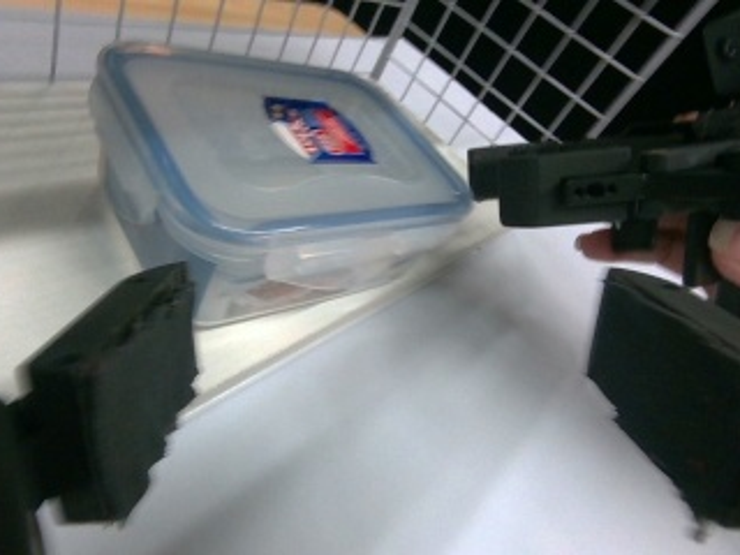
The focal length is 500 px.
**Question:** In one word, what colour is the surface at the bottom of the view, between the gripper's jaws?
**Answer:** White

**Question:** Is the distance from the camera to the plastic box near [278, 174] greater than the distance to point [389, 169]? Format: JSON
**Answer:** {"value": false}

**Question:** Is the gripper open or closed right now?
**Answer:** It's open

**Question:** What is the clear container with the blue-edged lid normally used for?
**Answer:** Storing food

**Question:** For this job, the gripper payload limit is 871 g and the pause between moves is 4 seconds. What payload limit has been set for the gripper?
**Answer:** 871 g

